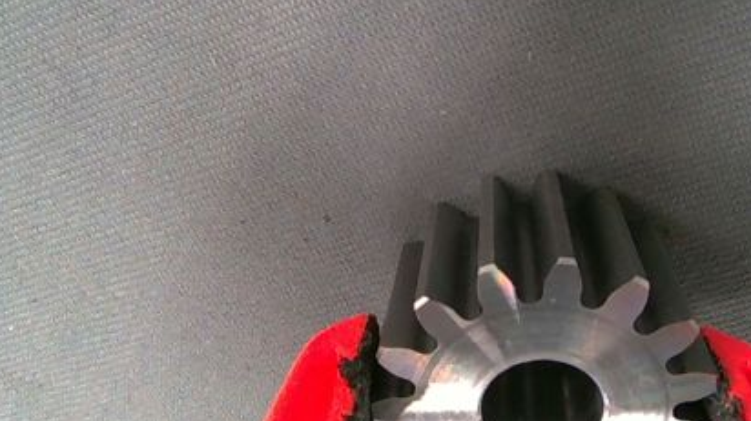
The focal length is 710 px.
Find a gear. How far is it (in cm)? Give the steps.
Position in the image: (536, 396)
Endpoints: (380, 350), (699, 350)
Size in pixels = 699 - 380 = 319 px
True size ≈ 3.8 cm
Distance from the camera = focal length × true size / size in pixels = 710 × 3.8 / 319 = 8.5 cm
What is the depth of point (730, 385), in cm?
8.3
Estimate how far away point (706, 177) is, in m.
0.097
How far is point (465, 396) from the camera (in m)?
0.082
